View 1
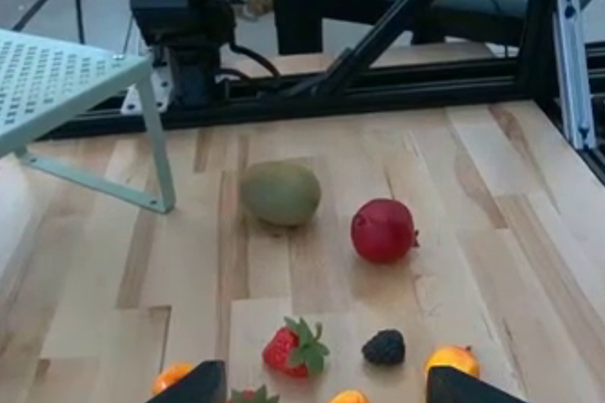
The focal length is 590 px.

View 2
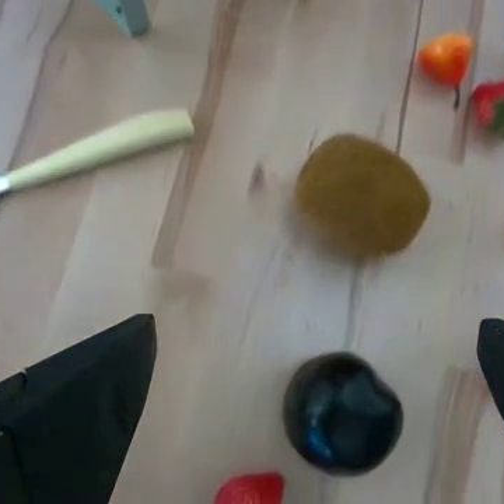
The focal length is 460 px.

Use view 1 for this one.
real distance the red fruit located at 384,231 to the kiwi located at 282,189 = 9.2cm
